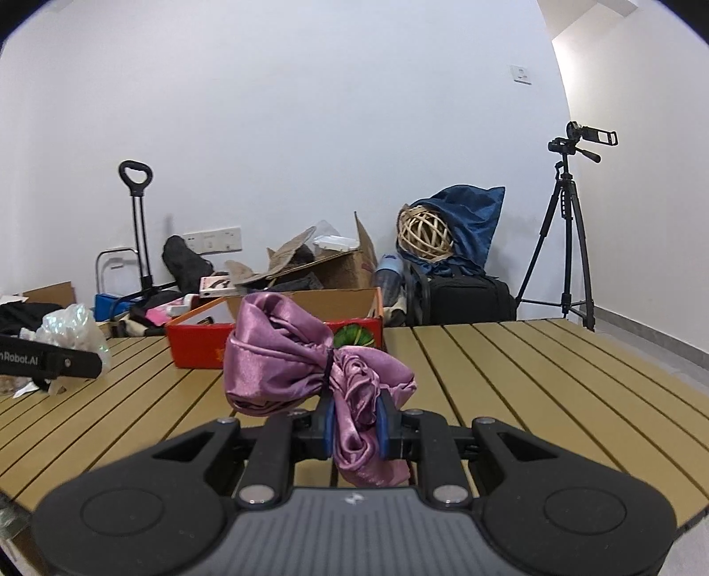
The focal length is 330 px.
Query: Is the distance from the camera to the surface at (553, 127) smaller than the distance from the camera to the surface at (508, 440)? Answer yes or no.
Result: No
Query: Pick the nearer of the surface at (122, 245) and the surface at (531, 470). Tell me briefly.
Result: Going with the surface at (531, 470).
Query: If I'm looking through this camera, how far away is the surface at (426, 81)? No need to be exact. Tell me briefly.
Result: Maybe 1.03 m.
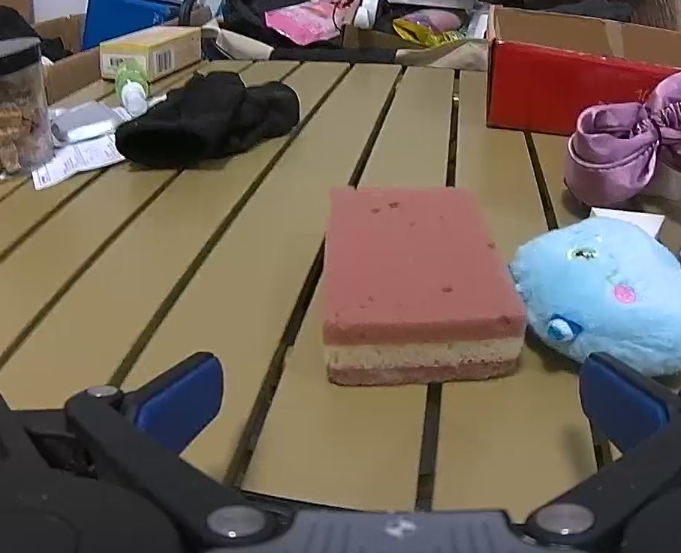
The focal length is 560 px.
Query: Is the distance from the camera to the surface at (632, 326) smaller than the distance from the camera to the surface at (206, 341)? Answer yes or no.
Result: Yes
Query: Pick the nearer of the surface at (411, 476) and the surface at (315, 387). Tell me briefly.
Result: Going with the surface at (411, 476).
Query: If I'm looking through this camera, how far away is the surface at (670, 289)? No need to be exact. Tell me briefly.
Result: Maybe 0.19 m.
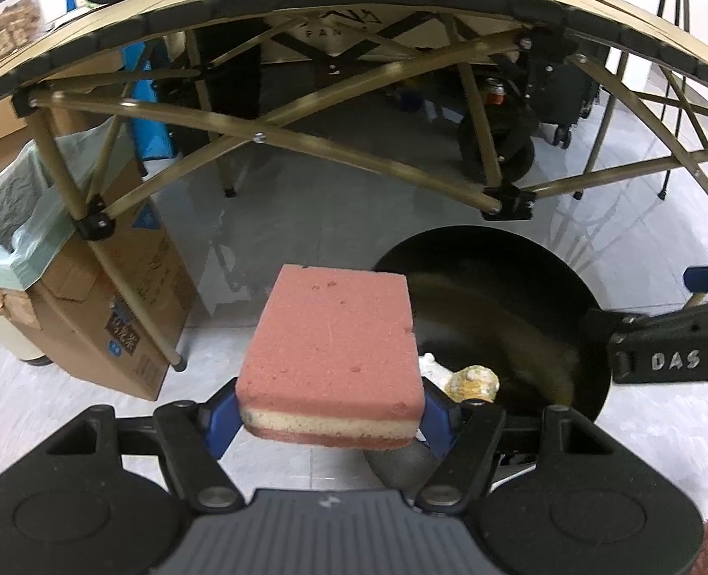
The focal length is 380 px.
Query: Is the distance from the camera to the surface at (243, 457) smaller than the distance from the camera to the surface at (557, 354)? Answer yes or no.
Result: No
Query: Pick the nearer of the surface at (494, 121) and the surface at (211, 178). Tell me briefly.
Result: Going with the surface at (494, 121).
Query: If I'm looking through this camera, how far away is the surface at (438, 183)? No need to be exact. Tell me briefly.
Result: Maybe 0.29 m.
